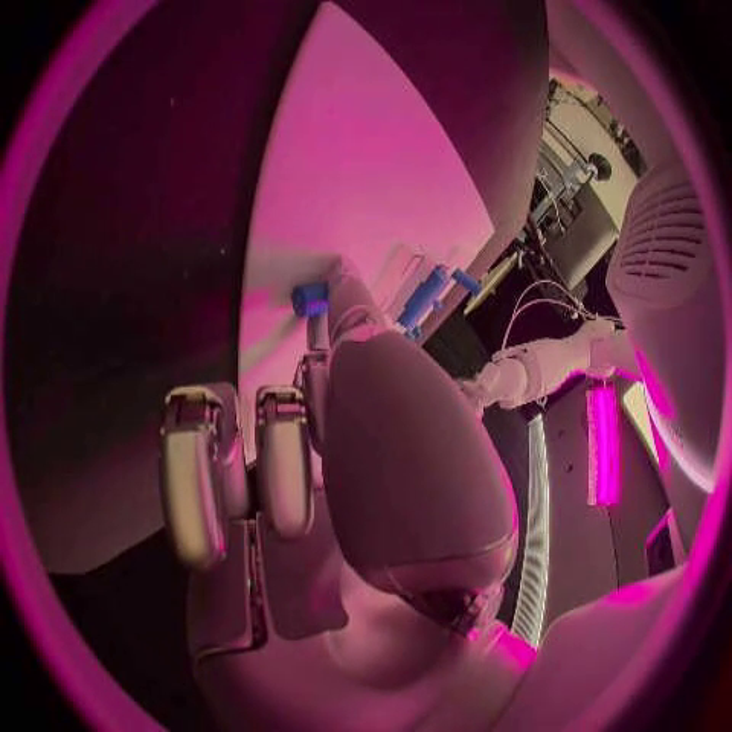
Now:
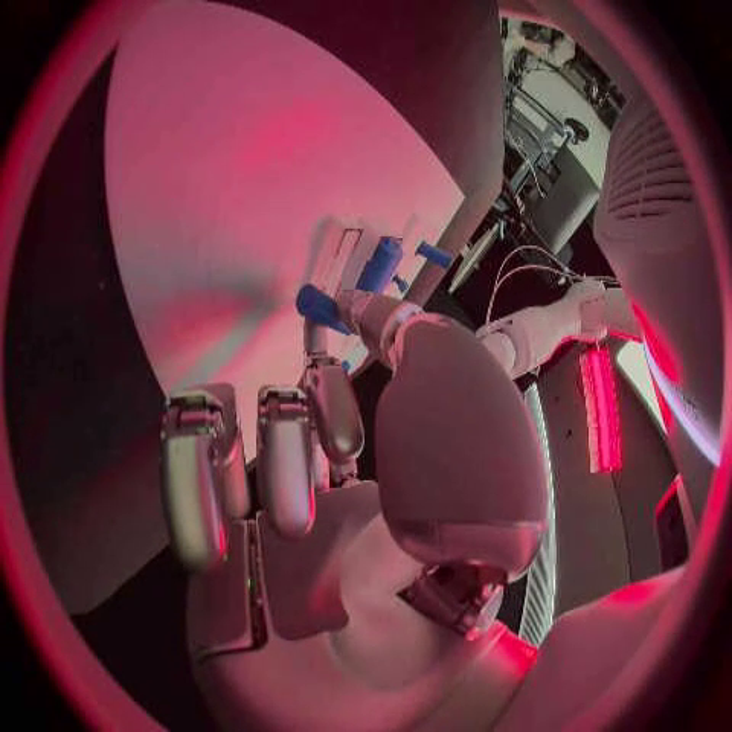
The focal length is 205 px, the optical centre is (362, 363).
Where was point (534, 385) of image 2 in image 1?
[539, 415]
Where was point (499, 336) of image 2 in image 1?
[513, 362]
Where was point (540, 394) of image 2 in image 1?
[545, 425]
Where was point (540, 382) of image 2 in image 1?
[546, 413]
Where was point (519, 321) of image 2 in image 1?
[533, 350]
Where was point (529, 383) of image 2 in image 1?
[535, 413]
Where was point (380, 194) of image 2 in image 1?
[436, 227]
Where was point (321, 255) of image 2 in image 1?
[386, 271]
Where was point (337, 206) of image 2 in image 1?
[407, 234]
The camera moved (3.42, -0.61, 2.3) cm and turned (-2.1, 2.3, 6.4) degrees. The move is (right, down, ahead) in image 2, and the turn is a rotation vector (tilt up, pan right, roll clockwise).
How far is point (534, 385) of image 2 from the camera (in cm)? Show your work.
In image 1: (539, 415)
Lens distortion: too large to triangulate
Depth ≈ 250.7 cm
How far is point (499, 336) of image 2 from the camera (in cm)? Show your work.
In image 1: (513, 362)
Lens distortion: too large to triangulate
Depth ≈ 36.5 cm
